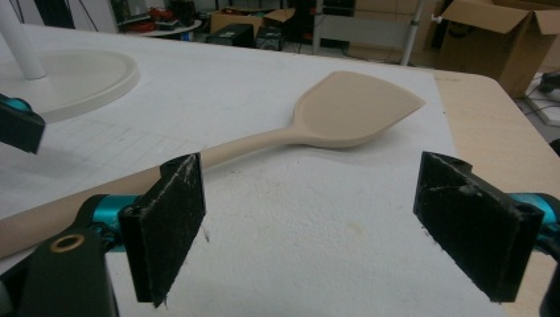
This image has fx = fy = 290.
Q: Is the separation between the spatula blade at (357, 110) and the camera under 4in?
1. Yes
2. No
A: 2
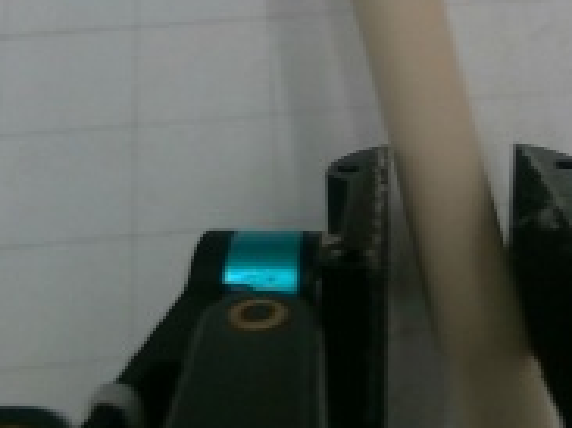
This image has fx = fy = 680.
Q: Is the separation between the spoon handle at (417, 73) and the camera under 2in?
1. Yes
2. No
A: 2
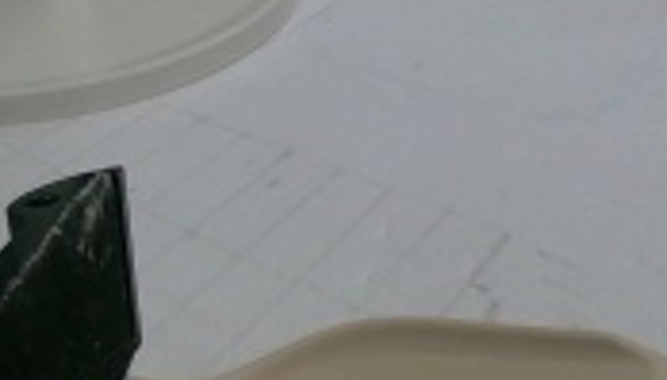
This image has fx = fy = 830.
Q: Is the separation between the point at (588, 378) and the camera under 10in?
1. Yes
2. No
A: 1
